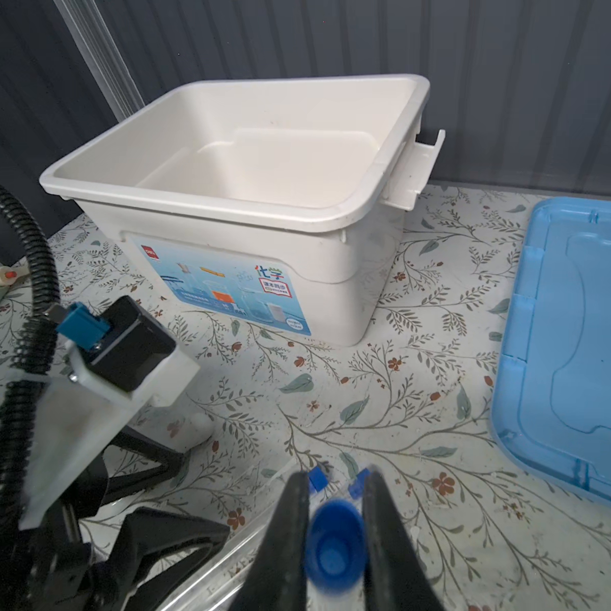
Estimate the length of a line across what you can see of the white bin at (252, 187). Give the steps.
Real size ≈ 26.1 cm
Edge pixels: (202, 308), (262, 80)
Size in the image = √((262 - 202)² + (308 - 80)²) = 236 px
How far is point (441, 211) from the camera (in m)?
0.478
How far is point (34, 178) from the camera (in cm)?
60.3
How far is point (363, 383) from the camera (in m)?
0.326
